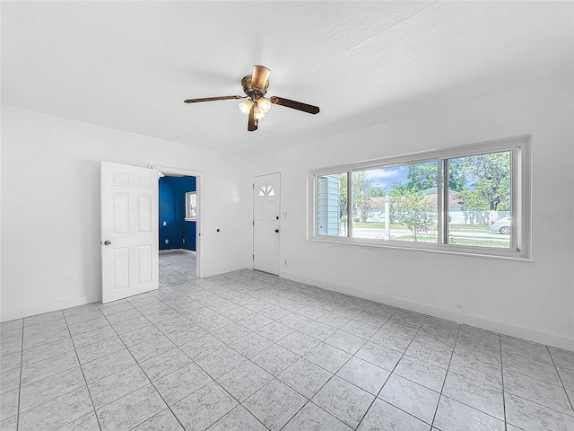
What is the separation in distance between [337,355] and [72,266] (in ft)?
12.3

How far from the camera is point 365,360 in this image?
2074 millimetres

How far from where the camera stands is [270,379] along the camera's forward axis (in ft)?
6.02

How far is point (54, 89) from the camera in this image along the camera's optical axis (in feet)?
7.98

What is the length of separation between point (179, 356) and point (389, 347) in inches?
79.3

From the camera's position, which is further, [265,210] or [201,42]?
[265,210]

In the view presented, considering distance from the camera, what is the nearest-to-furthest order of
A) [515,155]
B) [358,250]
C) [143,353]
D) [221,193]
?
[143,353], [515,155], [358,250], [221,193]

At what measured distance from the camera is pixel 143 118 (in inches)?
125

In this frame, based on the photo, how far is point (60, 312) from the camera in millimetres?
3041

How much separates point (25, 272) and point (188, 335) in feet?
7.81

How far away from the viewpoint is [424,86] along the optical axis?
2.36m

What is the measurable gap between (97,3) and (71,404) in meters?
2.66

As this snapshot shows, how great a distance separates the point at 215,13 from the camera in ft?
4.94

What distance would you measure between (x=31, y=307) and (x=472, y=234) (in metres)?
5.65

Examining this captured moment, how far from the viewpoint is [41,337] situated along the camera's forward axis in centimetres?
245

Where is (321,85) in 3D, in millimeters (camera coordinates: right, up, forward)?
(355, 1331, 2348)

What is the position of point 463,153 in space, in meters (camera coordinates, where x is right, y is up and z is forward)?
(2.18, 0.76, 2.83)

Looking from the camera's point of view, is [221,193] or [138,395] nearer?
[138,395]

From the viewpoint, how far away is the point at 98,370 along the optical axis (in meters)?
1.93

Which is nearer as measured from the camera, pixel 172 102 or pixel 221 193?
pixel 172 102

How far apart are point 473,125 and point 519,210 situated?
1079 millimetres

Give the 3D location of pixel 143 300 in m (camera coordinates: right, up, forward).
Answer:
(-2.18, -1.29, 3.49)

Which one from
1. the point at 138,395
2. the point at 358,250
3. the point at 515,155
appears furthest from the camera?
the point at 358,250
